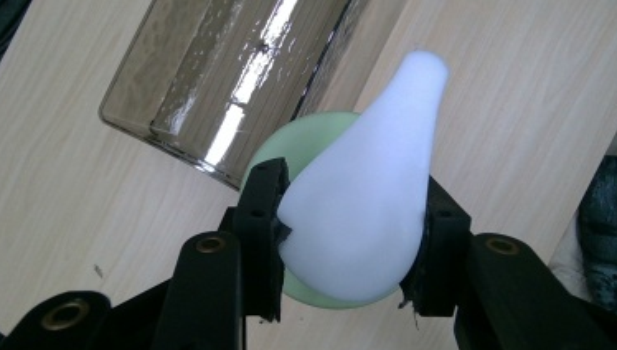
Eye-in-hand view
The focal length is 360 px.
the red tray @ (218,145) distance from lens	Can't see any red tray.
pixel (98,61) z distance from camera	15 inches.
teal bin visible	No.
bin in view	Yes.
